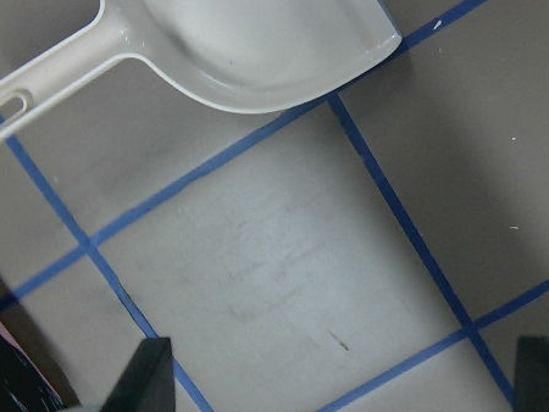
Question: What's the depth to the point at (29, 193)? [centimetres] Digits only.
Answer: 48.1

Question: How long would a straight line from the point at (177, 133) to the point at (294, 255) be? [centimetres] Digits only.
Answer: 13.9

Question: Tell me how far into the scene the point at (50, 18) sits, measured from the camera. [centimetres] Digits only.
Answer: 44.9

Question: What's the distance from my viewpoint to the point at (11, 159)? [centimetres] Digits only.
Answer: 47.5

